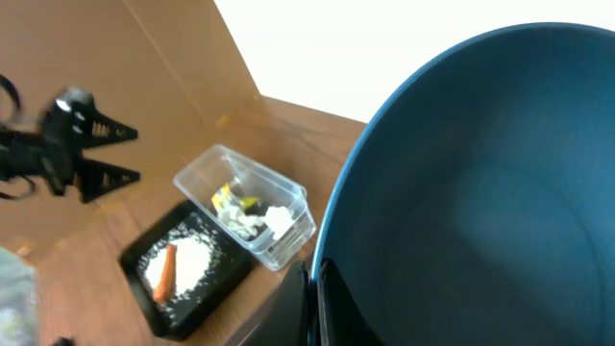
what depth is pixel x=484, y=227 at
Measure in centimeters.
14.4
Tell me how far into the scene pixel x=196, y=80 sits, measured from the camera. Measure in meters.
0.936
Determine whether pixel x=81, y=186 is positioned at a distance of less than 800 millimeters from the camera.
Yes
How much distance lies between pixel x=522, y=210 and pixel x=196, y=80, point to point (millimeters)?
945
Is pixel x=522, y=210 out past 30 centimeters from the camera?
No
